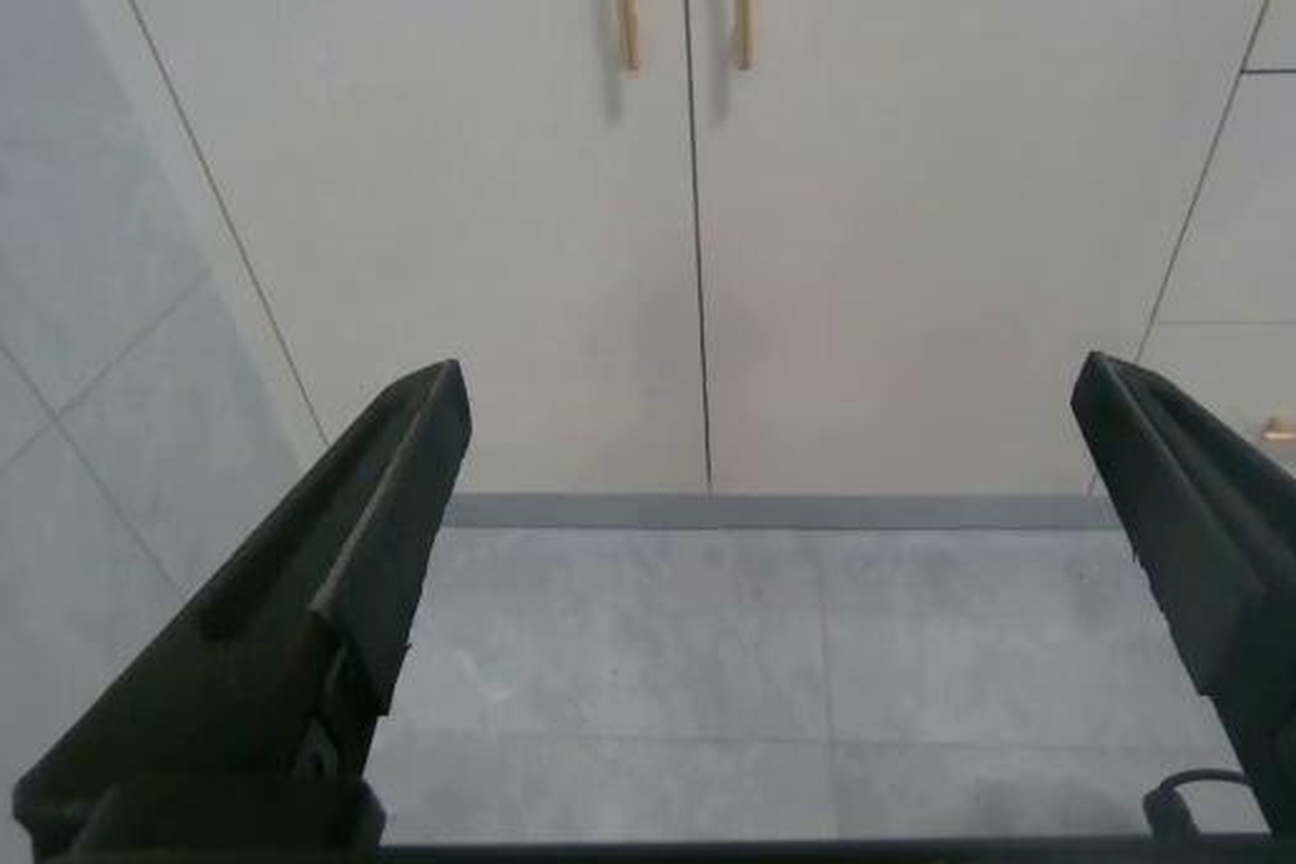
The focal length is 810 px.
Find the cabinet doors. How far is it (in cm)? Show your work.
Pixel: (923, 212)
Opposite edges: (702, 227), (1179, 227)
Size in the image = 1179 - 702 = 477 px
Physical size ≈ 40.6 cm
Depth = focal length * physical size / size in the image = 810 * 40.6 / 477 = 68.9 cm
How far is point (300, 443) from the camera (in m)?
0.858
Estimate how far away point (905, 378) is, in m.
0.796
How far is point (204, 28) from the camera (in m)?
0.589
